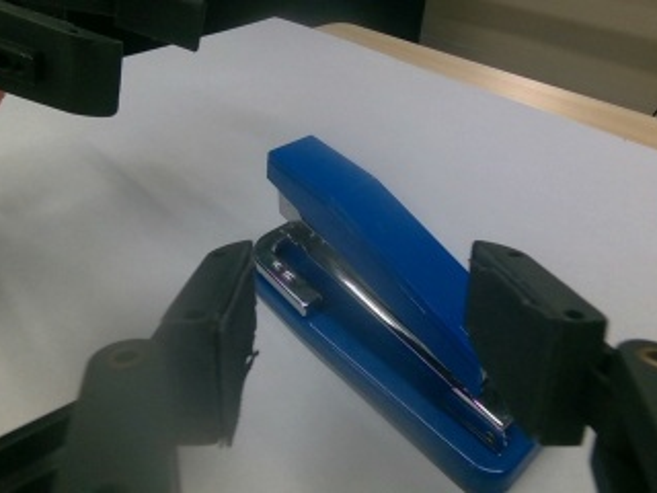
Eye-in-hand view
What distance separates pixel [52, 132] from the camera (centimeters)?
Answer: 31.7
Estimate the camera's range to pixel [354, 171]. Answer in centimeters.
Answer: 16.6
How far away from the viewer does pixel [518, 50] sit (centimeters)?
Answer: 130.3
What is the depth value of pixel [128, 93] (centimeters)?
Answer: 36.9
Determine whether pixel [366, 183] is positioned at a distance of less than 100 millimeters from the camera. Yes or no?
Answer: no
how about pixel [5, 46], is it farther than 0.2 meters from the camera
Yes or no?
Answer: no
